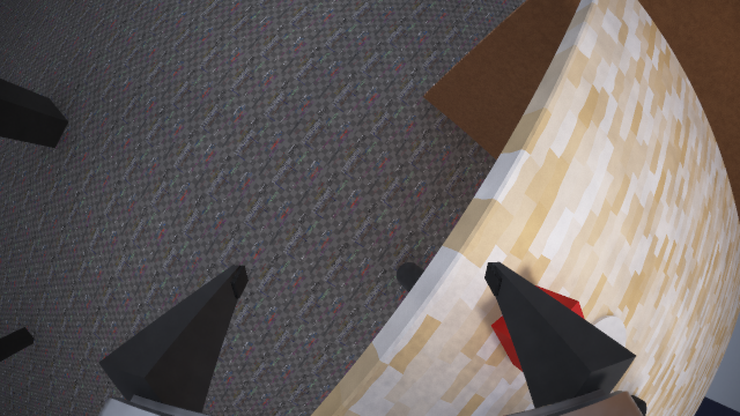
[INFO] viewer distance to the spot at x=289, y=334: 102cm.
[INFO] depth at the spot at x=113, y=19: 85cm.
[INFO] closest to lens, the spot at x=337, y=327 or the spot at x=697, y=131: The spot at x=697, y=131.
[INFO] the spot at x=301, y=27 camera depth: 100cm.
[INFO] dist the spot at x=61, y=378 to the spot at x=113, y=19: 172cm.
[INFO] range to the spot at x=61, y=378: 82cm.
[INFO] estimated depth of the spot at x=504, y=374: 18cm.
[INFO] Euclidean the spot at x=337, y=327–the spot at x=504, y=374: 94cm.
